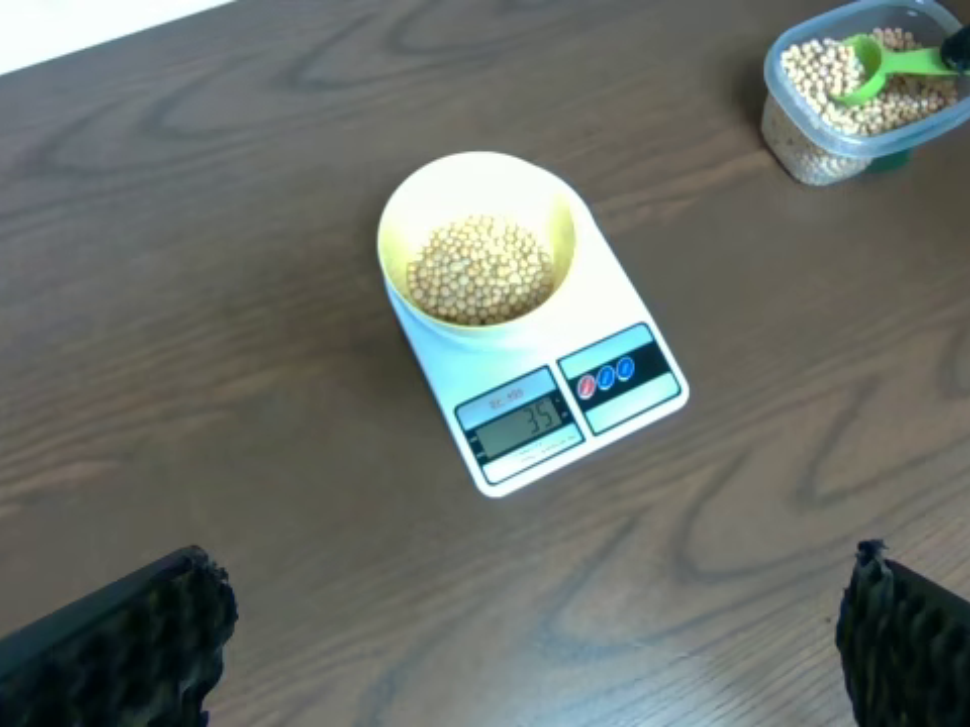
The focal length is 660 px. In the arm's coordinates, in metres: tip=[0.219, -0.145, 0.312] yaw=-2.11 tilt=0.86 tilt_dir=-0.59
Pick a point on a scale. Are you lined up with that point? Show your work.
Scale: pixel (558, 380)
Going straight down, the gripper lands at: (511, 628)
Error right in the image ~ 0.027 m
Error up in the image ~ 0.149 m
Image right, in the arm's axes = (cos(yaw), sin(yaw)) = (cos(-2.11), sin(-2.11)) = (-0.513, -0.858)
Image up, in the arm's axes = (-sin(yaw), cos(yaw)) = (0.858, -0.513)
Move = error right * image right + error up * image up = 0.027 * (-0.513, -0.858) + 0.149 * (0.858, -0.513) = (0.114, -0.100) m
Goal = tip + move = (0.219, -0.145) + (0.114, -0.100) = (0.333, -0.245) m
Length of the move = sqrt(0.114**2 + (-0.100)**2) = 0.152 m
Lined up (within 0.02 m)? 0.152 >= 0.02, so no
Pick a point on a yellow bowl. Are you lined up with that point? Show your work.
Yellow bowl: pixel (477, 182)
Going straight down, the gripper lands at: (511, 628)
Error right in the image ~ -0.028 m
Error up in the image ~ 0.262 m
Image right, in the arm's axes = (cos(yaw), sin(yaw)) = (cos(-2.11), sin(-2.11)) = (-0.513, -0.858)
Image up, in the arm's axes = (-sin(yaw), cos(yaw)) = (0.858, -0.513)
Move = error right * image right + error up * image up = -0.028 * (-0.513, -0.858) + 0.262 * (0.858, -0.513) = (0.239, -0.110) m
Goal = tip + move = (0.219, -0.145) + (0.239, -0.110) = (0.458, -0.255) m
Length of the move = sqrt(0.239**2 + (-0.110)**2) = 0.263 m
Lined up (within 0.02 m)? 0.263 >= 0.02, so no
